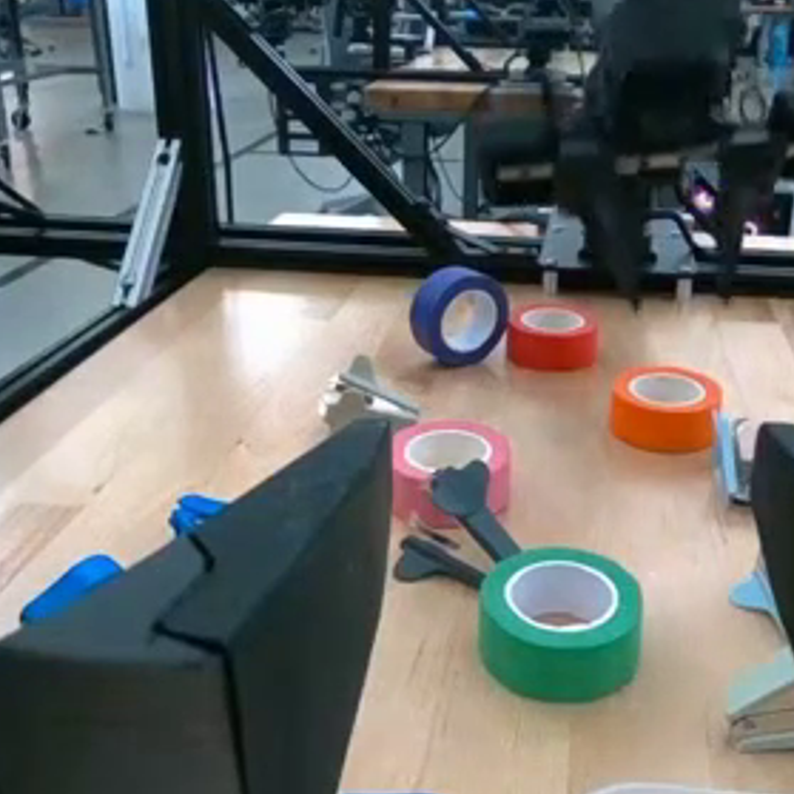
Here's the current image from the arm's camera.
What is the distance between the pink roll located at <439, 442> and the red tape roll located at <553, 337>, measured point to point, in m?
Around 0.156m.
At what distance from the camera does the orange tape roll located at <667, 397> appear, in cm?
I'd say 52.1cm.
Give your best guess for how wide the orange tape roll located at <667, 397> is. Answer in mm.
About 55mm across.
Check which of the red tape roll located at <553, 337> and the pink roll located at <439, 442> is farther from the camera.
The red tape roll is deeper.
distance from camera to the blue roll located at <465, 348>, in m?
Approximately 0.596m.
